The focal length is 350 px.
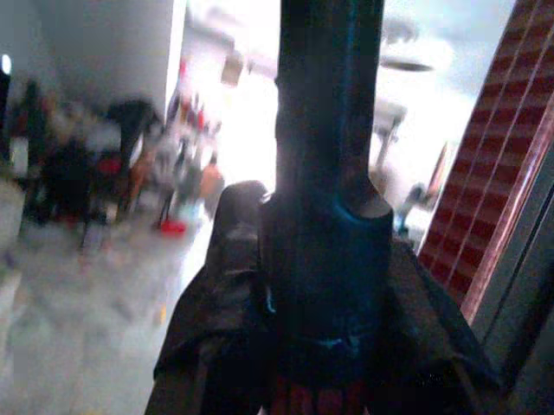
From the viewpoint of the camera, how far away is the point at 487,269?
59.8 cm

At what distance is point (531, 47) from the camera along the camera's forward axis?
2.262 ft

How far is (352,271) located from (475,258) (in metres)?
0.67

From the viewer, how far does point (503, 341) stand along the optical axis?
0.59 meters

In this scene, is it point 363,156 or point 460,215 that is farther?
point 460,215

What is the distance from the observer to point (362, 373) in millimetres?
61

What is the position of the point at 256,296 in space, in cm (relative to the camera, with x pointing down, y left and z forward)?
(1.6, 0.4, 6.1)

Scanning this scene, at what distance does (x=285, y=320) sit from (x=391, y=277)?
2.1 cm

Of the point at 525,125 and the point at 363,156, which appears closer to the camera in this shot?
the point at 363,156

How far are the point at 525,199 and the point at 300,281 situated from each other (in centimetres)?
65.0

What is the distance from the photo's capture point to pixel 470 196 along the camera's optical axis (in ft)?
2.25

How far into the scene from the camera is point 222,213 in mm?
87

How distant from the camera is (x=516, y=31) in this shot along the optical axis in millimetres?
743

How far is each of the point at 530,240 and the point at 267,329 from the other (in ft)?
2.12

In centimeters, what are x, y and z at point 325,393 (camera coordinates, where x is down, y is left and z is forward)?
(3.3, -0.8, 6.2)

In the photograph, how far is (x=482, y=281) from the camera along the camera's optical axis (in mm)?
600

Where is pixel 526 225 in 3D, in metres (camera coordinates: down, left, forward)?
(0.031, -0.398, 0.565)

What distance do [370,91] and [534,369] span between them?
74.5cm

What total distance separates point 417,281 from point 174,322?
0.04 metres

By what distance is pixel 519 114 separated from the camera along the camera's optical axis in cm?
64.6
